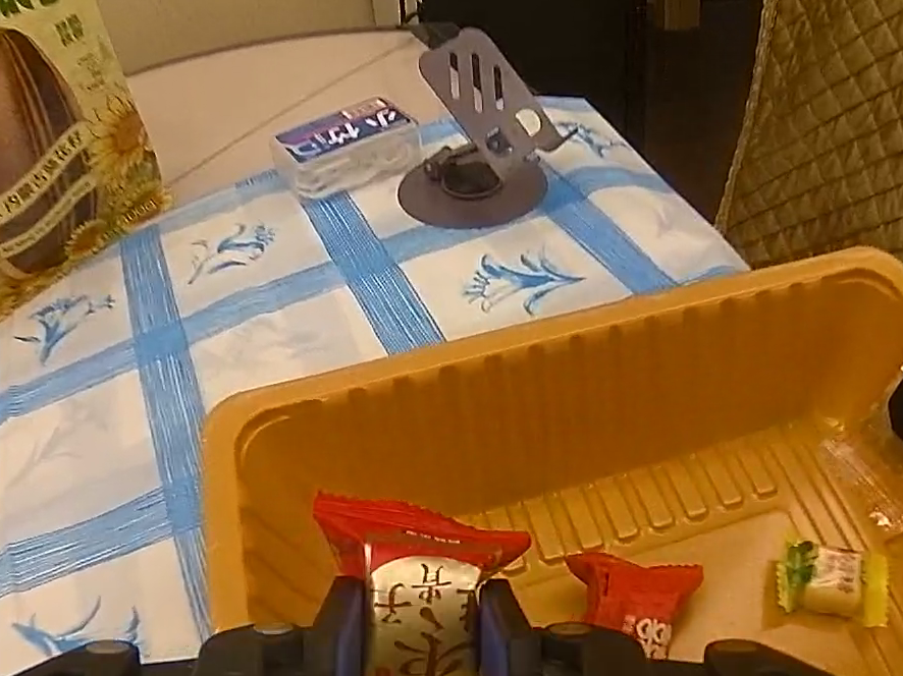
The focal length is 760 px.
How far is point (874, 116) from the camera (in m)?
0.59
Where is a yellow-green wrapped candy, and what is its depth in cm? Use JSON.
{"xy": [832, 580], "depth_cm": 23.6}
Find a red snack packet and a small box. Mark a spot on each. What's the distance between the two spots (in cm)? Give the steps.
Red snack packet: pixel (424, 580), depth: about 14.7 cm
Small box: pixel (340, 148), depth: about 43.8 cm
Difference in the image plane: about 19.8 cm
Depth difference = 43.8 - 14.7 = 29.1 cm
Distance = sqrt(difference in the image plane^2 + depth difference^2) = sqrt(19.8^2 + 29.1^2) = 35.2 cm
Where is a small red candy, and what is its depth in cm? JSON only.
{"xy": [633, 597], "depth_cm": 22.9}
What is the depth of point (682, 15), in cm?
240.1
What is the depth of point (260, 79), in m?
0.60
